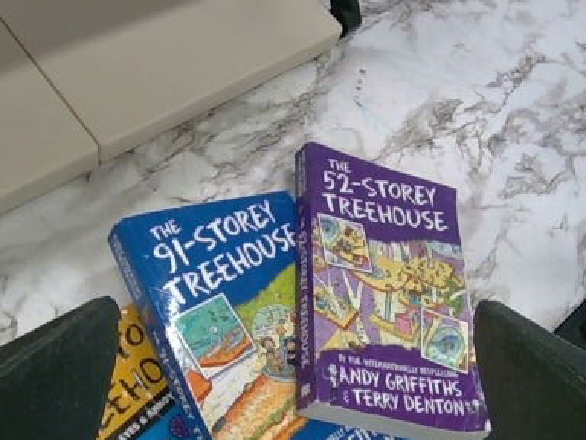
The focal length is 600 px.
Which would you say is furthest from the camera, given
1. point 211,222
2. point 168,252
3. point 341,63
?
point 341,63

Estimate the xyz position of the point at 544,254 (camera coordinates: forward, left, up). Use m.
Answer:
(0.510, -0.219, -0.030)

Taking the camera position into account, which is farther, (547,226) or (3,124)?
(547,226)

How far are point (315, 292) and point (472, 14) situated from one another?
1.303 feet

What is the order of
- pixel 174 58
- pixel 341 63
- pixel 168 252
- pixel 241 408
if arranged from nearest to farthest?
1. pixel 241 408
2. pixel 168 252
3. pixel 174 58
4. pixel 341 63

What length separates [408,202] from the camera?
45.2 cm

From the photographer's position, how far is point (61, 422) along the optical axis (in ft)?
0.38

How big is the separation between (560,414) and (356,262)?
302 millimetres

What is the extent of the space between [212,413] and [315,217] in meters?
0.14

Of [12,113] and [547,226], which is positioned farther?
[547,226]

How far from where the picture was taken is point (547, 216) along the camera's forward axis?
0.53m

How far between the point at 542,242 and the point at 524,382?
0.44 m

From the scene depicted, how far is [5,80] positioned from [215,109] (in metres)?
0.14

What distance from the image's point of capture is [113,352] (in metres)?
0.15

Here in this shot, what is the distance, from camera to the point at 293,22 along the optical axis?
487mm

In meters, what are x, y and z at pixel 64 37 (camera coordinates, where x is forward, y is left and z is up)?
(0.418, 0.155, 0.124)

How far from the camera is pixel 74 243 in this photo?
15.21 inches

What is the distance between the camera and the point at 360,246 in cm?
40.5

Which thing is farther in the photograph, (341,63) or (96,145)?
(341,63)

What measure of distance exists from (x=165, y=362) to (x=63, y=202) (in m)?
0.14

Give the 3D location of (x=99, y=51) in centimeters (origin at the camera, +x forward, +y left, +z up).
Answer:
(42.2, 13.3, 11.6)

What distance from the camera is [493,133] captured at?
0.55 metres

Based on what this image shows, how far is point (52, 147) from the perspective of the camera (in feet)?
1.25
